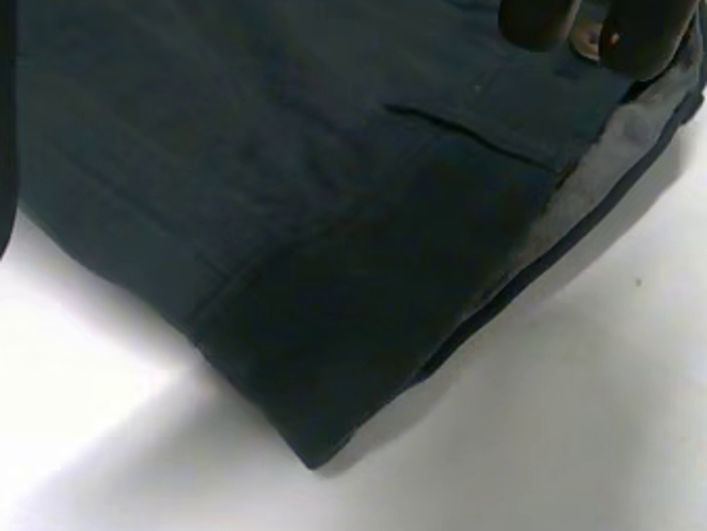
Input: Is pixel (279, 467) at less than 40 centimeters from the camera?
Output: yes
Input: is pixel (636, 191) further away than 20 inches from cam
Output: no
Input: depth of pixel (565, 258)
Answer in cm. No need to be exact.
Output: about 23 centimeters
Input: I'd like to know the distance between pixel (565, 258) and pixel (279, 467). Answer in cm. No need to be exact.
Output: about 10 centimeters
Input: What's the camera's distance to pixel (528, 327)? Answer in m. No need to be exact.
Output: about 0.21 meters
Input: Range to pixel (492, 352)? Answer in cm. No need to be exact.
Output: about 21 centimeters
